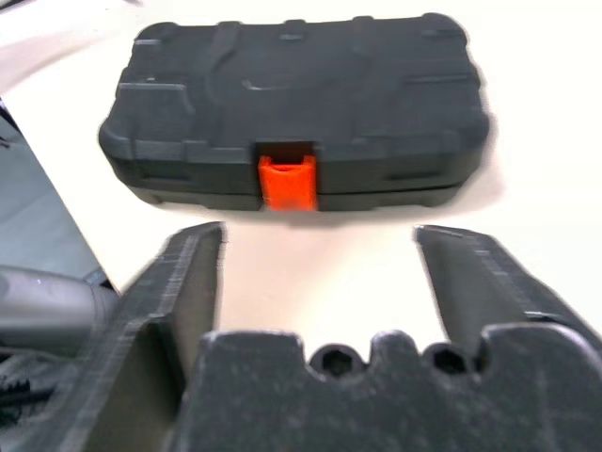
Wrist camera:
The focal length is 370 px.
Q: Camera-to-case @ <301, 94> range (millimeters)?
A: 226 millimeters
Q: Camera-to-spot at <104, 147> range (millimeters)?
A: 216 millimeters
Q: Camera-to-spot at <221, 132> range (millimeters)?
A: 212 millimeters
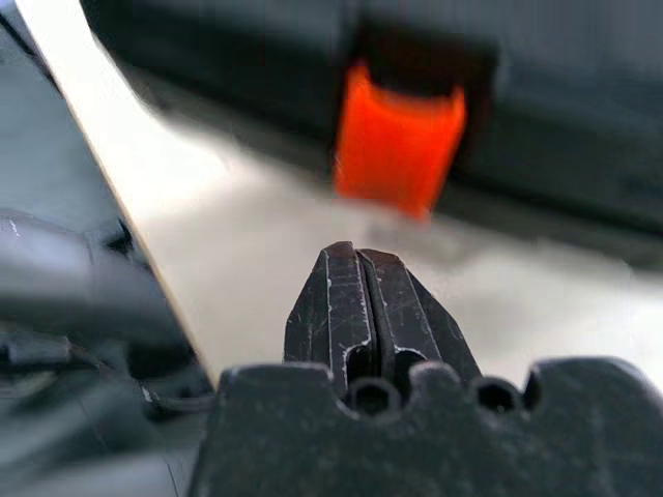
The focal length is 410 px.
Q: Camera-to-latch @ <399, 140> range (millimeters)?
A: 105 millimeters
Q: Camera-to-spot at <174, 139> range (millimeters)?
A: 162 millimeters
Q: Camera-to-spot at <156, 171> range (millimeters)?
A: 156 millimeters
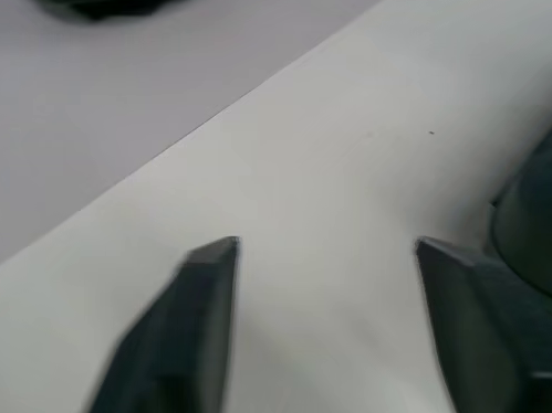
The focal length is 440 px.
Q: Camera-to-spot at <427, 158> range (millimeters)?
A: 212 millimeters
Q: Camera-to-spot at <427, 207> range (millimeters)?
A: 194 millimeters
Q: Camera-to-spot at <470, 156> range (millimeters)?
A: 210 millimeters
